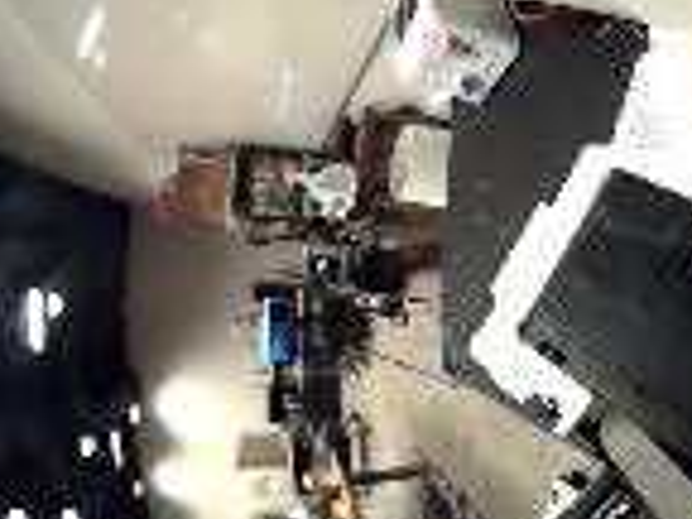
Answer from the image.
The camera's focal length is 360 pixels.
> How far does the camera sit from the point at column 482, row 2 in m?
0.54
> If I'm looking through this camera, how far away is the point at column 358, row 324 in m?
4.80
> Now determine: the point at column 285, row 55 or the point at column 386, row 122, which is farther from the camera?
point at column 386, row 122
